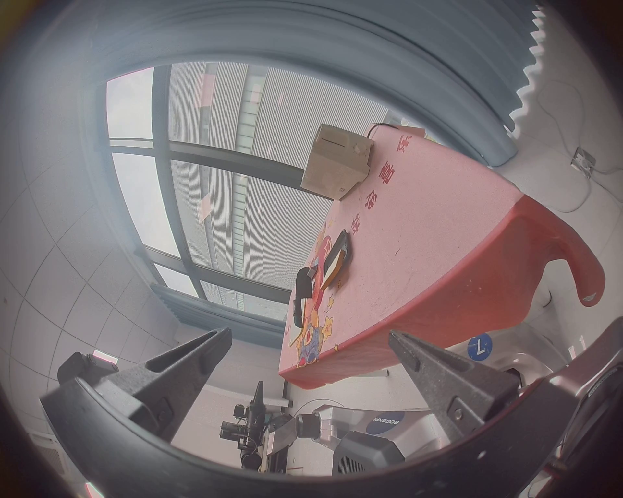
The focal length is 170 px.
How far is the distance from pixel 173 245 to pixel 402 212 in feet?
7.12

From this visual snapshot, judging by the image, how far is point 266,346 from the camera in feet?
10.57

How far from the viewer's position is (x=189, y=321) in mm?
2832

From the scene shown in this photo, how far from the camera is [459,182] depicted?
0.14 metres

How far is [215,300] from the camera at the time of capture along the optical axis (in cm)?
228.1

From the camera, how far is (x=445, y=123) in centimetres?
51.5

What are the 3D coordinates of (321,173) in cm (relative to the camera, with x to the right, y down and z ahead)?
(2.6, -20.9, 44.7)

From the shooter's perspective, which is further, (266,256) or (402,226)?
(266,256)

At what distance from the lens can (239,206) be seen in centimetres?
116.6

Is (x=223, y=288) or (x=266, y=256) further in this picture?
(x=223, y=288)

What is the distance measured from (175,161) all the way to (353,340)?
1433 mm

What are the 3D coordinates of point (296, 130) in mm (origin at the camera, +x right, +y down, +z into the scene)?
(-77, -609, 763)

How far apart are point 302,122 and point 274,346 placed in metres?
3.62

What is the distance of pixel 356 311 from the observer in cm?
28.5

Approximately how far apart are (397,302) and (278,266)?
1510 millimetres

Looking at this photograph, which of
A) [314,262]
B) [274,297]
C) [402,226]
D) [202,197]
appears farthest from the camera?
[274,297]

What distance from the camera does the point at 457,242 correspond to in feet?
0.42

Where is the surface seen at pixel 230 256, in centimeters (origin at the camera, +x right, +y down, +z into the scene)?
(-80.5, 7.5, 158.6)

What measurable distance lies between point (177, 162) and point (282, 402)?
4168mm

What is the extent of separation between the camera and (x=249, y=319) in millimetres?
2290

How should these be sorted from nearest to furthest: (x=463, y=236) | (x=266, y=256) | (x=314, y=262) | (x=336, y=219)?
(x=463, y=236), (x=336, y=219), (x=314, y=262), (x=266, y=256)

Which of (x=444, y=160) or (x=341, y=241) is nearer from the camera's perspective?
(x=444, y=160)

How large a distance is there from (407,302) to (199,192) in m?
1.40
